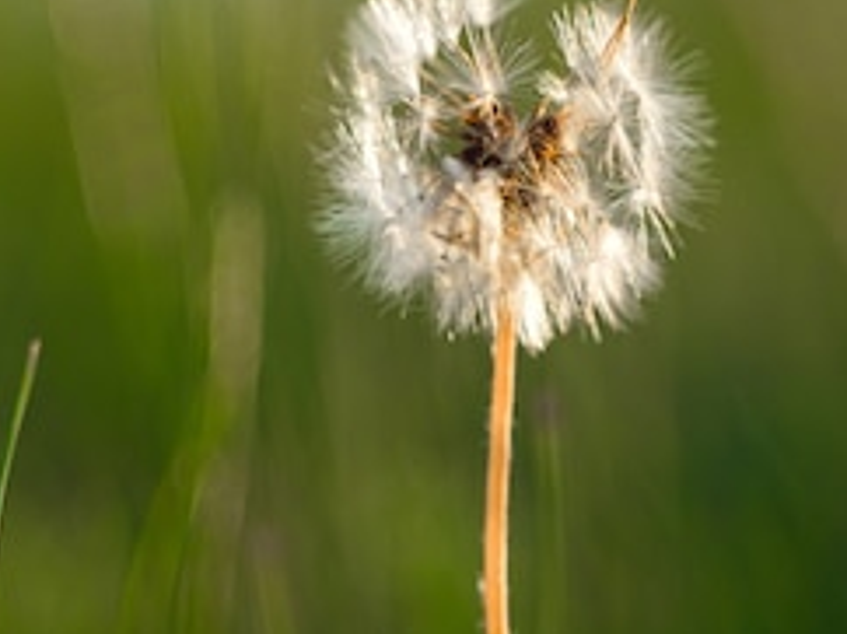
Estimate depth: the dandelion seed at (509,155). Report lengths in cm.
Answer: 37.3 centimetres
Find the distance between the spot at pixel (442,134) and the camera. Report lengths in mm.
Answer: 385 millimetres
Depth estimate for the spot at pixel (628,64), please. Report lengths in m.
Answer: 0.389 metres
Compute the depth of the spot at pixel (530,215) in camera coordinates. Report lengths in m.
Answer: 0.370 metres
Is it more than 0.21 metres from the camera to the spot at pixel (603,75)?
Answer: yes
